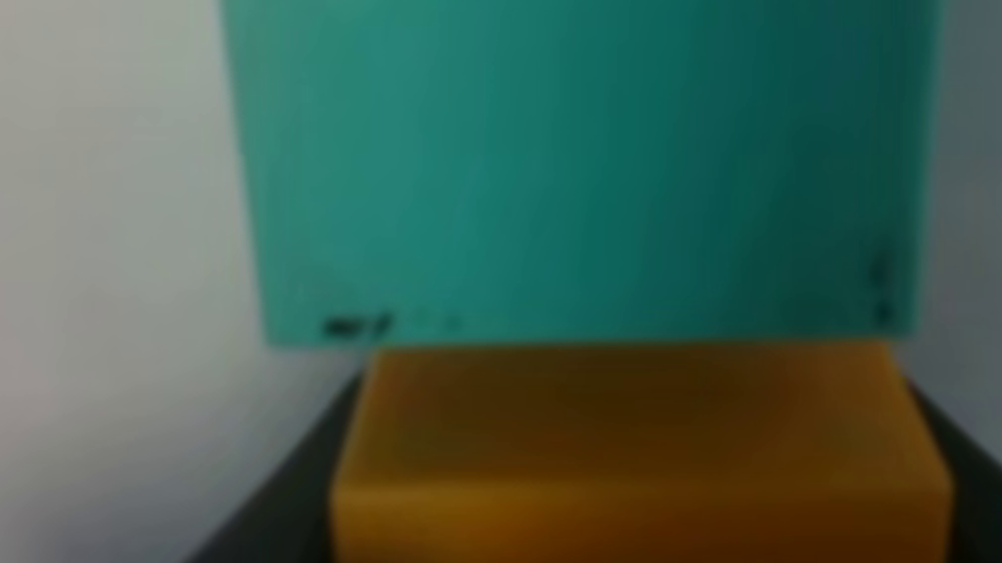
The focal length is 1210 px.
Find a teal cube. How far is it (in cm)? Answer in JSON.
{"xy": [574, 6], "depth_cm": 7.8}
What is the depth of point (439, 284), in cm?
8.5
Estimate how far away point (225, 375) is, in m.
0.123
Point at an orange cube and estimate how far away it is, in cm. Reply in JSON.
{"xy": [639, 470], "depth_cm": 9.4}
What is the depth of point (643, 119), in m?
0.080
